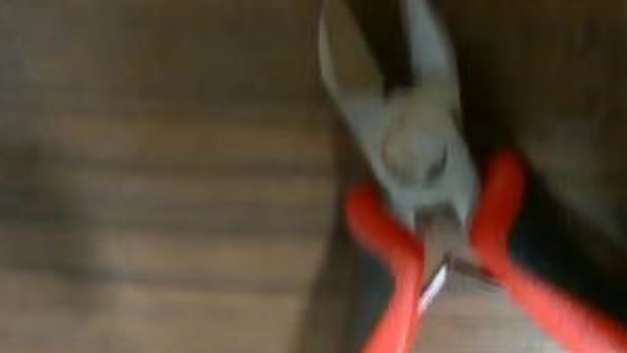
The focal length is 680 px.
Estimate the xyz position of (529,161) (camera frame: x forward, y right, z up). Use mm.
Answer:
(91, 30, 2)

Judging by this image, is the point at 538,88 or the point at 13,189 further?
the point at 13,189

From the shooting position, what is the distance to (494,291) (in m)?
0.101

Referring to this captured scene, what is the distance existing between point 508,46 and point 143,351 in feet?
0.260

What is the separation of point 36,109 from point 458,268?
0.217ft

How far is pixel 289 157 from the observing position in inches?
3.91

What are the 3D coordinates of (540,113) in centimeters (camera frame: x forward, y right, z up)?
(8.8, 3.1, 0.8)

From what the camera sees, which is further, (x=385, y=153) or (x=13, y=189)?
(x=13, y=189)

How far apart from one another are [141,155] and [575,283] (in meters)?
0.066

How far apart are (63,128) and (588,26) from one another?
7.6 cm

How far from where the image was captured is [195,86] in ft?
0.321

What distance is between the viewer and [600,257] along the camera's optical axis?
95mm

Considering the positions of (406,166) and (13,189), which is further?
(13,189)

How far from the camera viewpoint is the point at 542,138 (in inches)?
3.53

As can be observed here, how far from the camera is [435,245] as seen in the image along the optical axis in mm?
99

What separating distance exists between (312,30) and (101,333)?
0.213 feet

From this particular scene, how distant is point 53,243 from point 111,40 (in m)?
0.036

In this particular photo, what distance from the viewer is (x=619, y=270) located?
3.74 inches

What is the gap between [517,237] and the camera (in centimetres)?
8.8

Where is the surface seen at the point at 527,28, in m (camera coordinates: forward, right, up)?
(0.084, 0.028, 0.019)

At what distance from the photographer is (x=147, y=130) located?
4.04 inches
